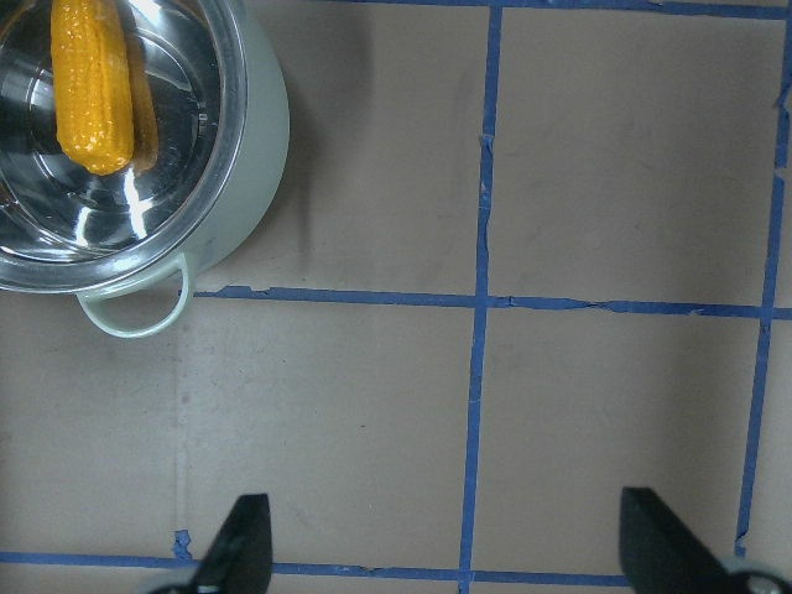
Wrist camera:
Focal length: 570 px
How far are the tips of the gripper jaws from the corn at [89, 48] (millimetres)? 372 mm
